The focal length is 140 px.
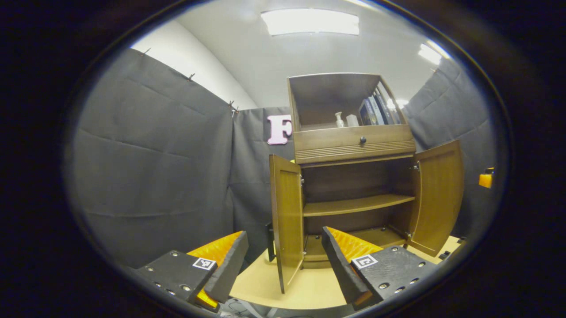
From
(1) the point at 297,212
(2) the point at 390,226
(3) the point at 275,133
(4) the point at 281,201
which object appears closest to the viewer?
(4) the point at 281,201

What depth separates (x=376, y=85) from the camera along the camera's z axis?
2.245 feet

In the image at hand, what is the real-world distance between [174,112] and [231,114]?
722mm

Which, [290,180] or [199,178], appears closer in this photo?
[290,180]

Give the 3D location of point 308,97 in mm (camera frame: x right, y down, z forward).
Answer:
(188, -513, 921)

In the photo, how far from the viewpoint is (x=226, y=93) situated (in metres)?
1.732

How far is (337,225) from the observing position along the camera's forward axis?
76.0cm

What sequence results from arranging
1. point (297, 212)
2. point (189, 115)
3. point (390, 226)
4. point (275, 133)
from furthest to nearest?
point (275, 133), point (189, 115), point (390, 226), point (297, 212)

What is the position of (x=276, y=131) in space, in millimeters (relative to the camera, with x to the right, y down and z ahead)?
(-58, -298, 1279)

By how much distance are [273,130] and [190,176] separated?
0.844 metres

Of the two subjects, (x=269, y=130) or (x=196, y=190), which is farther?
(x=269, y=130)

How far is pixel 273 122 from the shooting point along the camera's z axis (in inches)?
51.38

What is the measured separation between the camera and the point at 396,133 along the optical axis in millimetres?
500

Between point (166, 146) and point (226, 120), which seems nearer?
point (166, 146)

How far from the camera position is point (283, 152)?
3.983 feet

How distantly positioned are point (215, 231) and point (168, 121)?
915 mm

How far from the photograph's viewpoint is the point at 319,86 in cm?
80.2

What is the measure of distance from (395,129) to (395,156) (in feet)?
0.509

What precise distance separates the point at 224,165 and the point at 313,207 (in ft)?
2.694

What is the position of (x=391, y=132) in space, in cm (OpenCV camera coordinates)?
(51.2, -14.9, 50.8)

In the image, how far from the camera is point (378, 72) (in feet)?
5.080

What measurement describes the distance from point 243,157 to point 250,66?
184.3 centimetres

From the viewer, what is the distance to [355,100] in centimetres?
87.1
